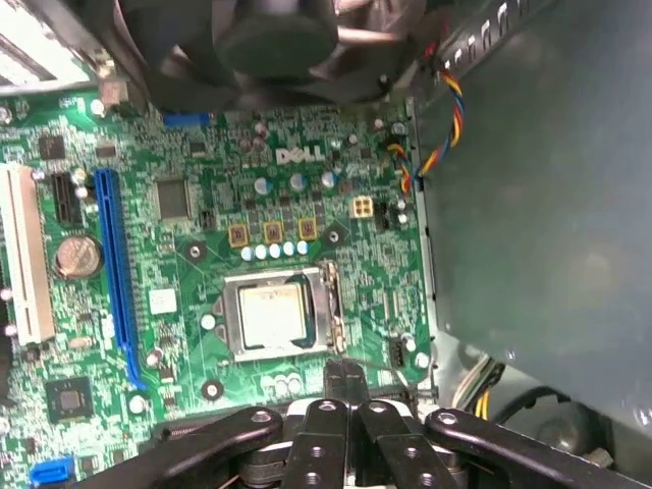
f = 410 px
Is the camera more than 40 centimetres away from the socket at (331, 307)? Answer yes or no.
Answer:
No.
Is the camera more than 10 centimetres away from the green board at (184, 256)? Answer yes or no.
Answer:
Yes.
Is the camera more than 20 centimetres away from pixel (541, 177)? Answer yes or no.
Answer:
No.
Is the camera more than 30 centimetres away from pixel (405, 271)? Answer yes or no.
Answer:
No.
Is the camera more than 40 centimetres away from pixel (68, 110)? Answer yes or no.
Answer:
No.
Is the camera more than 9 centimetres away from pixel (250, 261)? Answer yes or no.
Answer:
Yes.
